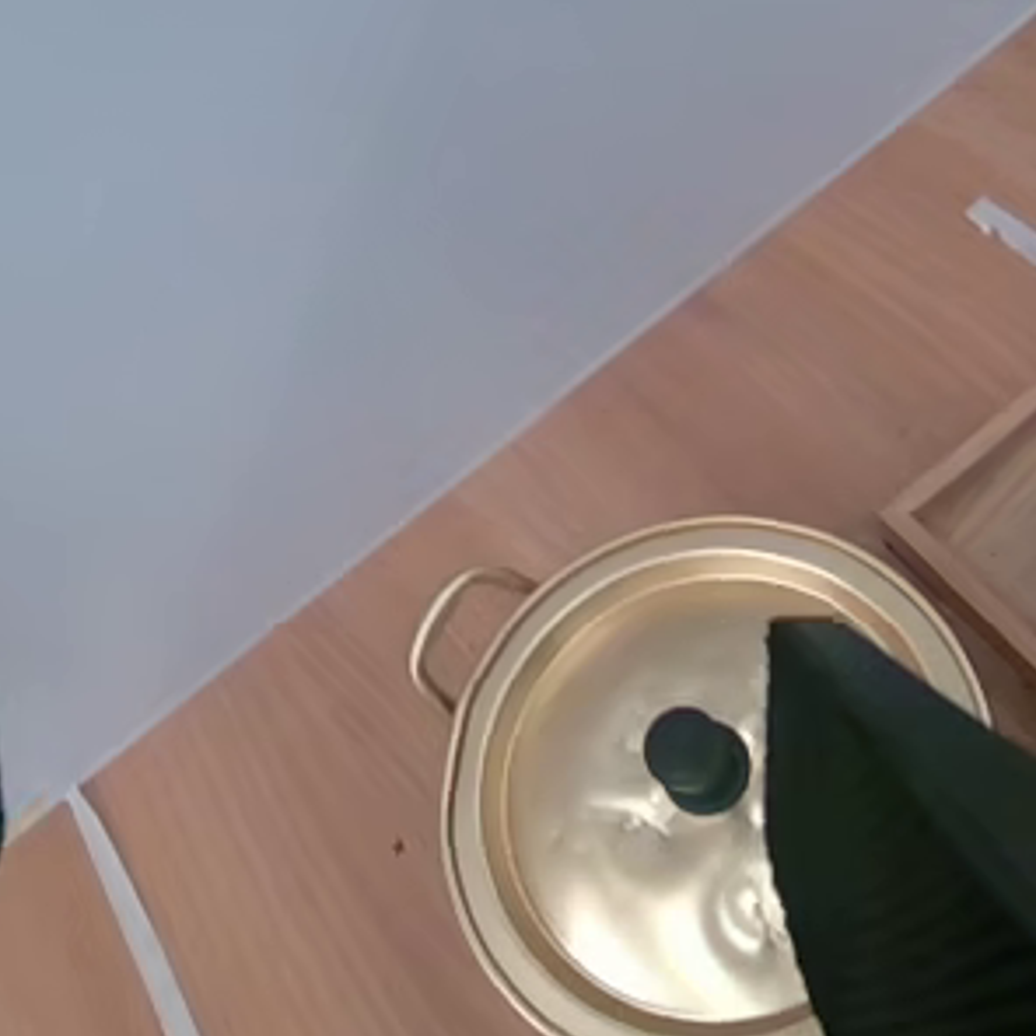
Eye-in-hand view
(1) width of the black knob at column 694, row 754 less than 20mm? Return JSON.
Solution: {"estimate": false}
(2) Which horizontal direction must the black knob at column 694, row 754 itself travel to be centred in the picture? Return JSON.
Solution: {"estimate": "left"}
